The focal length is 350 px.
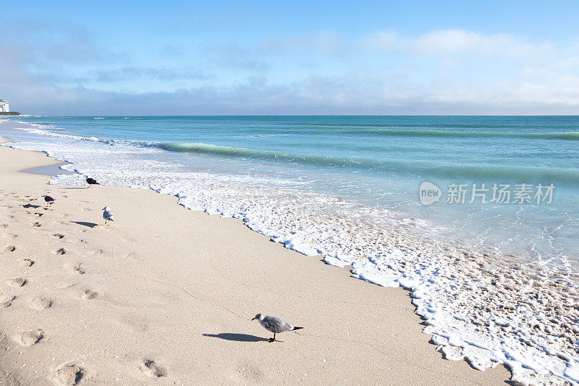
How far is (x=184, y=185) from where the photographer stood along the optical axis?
11.3 meters

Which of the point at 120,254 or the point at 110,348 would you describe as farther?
the point at 120,254

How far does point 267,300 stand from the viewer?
433 centimetres

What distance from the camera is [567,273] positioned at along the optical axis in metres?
5.19

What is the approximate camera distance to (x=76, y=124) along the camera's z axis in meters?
73.9

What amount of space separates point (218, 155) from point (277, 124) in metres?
47.0

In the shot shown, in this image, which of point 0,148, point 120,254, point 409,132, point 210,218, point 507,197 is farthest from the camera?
point 409,132

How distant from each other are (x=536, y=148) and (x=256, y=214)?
24015mm

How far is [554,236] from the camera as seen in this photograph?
682 cm

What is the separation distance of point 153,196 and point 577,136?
38.1 metres

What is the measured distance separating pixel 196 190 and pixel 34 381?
26.1 ft

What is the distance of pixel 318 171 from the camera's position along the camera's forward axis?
15.5m

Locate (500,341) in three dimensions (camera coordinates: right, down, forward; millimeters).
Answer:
(2225, 1562, 3660)

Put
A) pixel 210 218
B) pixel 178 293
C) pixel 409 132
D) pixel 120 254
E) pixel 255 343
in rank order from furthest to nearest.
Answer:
pixel 409 132, pixel 210 218, pixel 120 254, pixel 178 293, pixel 255 343

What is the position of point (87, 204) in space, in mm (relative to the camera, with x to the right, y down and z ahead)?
(-4789, 271, 8218)

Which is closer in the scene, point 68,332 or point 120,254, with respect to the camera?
point 68,332

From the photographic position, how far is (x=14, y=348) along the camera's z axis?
118 inches

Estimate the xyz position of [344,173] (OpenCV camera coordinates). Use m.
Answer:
(2.34, -0.83, 14.74)

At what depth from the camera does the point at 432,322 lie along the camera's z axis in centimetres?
398

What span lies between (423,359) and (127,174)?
12731mm

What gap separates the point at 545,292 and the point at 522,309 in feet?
2.24

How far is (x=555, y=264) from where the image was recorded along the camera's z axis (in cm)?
549
